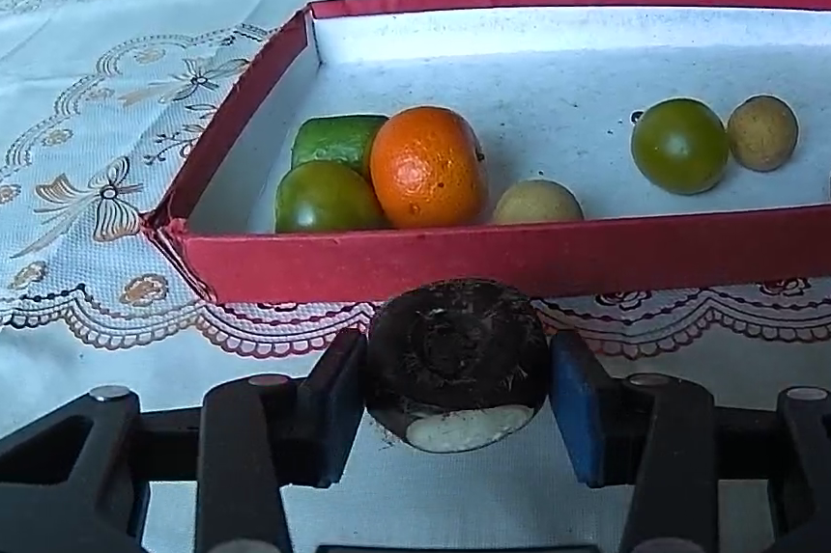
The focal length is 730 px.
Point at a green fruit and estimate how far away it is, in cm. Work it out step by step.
Pixel: (677, 137)
Endpoints: (680, 98), (680, 194)
Apparent size = 194 - 98 = 96 px
Real size ≈ 3.3 cm
Distance from the camera = focal length * real size / apparent size = 730 * 3.3 / 96 = 25.1 cm
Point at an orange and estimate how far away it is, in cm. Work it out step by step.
Pixel: (425, 159)
Endpoints: (370, 174), (483, 160)
Apparent size = sqrt((483 - 370)^2 + (174 - 160)^2) = 114 px
Real size ≈ 3.5 cm
Distance from the camera = focal length * real size / apparent size = 730 * 3.5 / 114 = 22.4 cm
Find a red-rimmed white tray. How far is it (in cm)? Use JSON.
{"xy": [549, 68], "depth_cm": 34.8}
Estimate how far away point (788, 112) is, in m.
0.249
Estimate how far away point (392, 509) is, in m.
0.155
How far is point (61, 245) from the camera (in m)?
0.252
